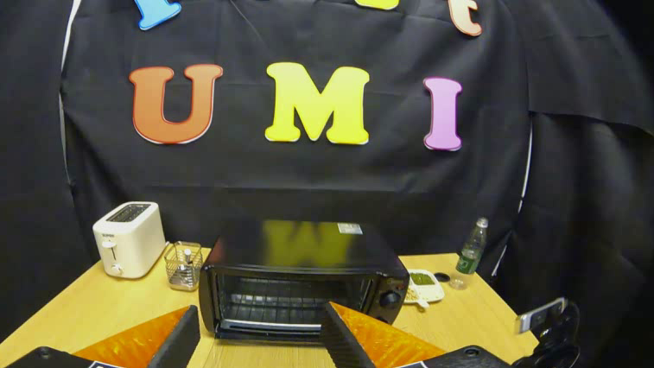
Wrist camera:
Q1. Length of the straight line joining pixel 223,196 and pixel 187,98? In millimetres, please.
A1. 361

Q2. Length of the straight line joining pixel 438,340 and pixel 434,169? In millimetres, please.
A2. 616

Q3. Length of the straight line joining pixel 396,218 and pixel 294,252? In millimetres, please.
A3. 545

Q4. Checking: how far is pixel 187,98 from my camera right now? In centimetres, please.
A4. 71.1

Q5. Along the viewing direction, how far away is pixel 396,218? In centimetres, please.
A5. 88.0

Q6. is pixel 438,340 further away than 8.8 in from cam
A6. yep

